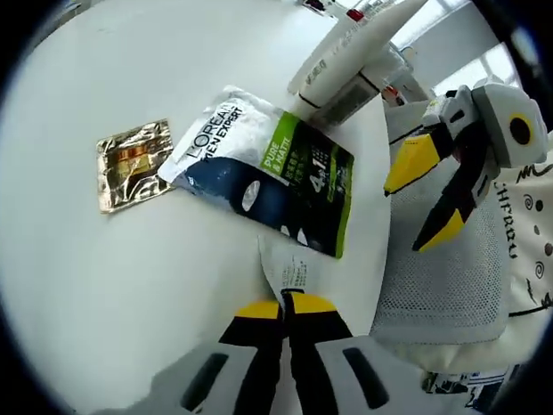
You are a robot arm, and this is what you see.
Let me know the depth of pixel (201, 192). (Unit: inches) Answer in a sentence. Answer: The camera depth at pixel (201, 192) is 4.6 in.
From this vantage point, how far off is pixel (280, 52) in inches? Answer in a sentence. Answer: Pixel (280, 52) lies at roughly 8.8 in from the camera.
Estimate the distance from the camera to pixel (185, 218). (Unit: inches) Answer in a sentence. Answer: The image puts pixel (185, 218) at a depth of 4.4 in.
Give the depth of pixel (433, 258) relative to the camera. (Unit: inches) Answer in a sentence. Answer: The distance from the camera to pixel (433, 258) is 6.5 in.
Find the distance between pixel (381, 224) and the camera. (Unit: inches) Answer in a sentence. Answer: From the viewpoint of this photo, pixel (381, 224) is 7.7 in away.
